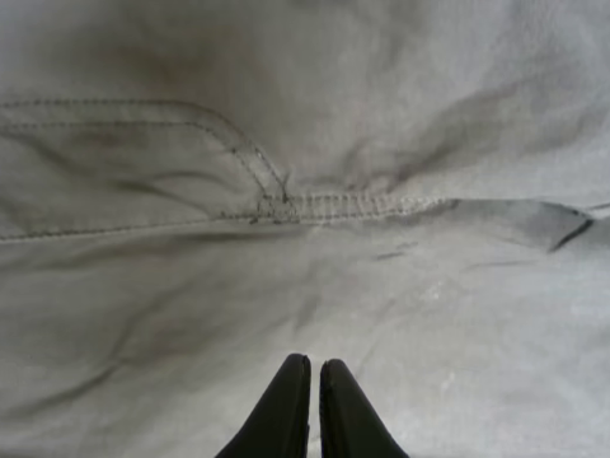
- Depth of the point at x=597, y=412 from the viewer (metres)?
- 0.222 metres
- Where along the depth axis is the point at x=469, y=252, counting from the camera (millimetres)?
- 171 millimetres
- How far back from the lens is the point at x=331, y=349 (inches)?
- 7.4 inches
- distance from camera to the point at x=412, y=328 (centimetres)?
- 18.7 centimetres
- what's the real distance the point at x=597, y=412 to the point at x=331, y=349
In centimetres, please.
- 16.2 centimetres
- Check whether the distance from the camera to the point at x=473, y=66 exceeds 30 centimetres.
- no
